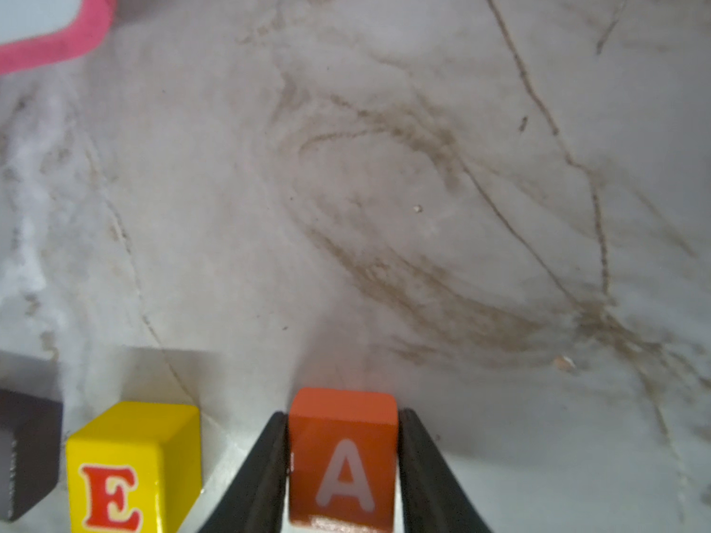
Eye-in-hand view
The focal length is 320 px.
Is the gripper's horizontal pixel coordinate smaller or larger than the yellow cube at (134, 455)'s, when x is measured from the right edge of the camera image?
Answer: smaller
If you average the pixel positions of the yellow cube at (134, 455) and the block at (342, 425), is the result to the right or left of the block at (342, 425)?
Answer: left
